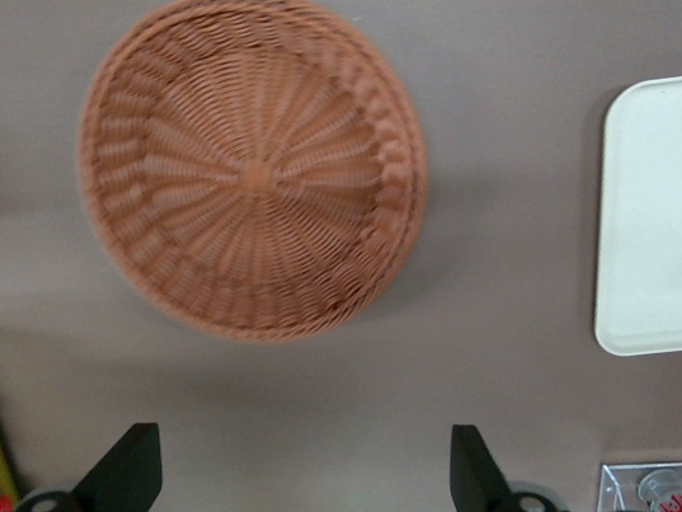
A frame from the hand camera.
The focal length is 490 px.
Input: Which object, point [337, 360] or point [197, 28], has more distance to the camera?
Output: Point [337, 360]
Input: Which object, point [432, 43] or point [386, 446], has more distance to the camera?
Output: Point [386, 446]
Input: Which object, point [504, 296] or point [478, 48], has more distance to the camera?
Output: Point [504, 296]
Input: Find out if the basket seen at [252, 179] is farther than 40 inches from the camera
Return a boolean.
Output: False
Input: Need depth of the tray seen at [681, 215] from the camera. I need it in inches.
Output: 18.1 inches
